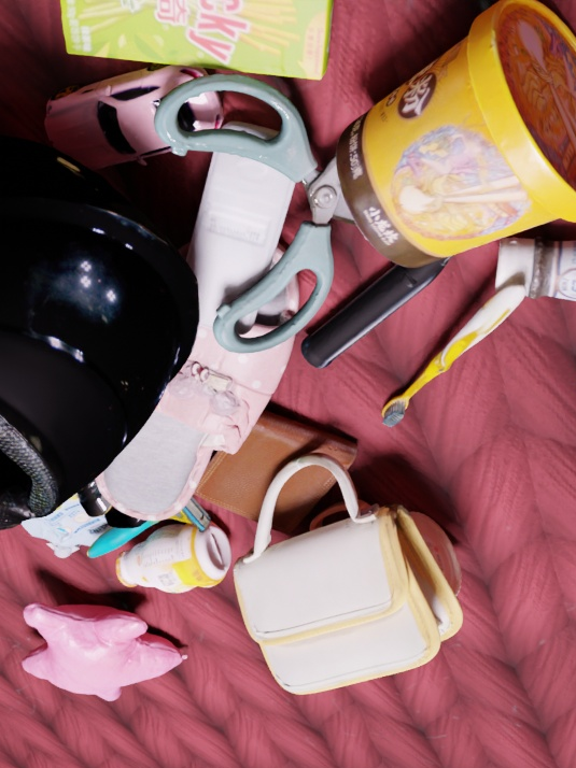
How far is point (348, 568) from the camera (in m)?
0.744
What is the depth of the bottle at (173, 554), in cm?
90.9
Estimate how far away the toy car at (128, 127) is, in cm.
61.8
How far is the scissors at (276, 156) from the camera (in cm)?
60.9
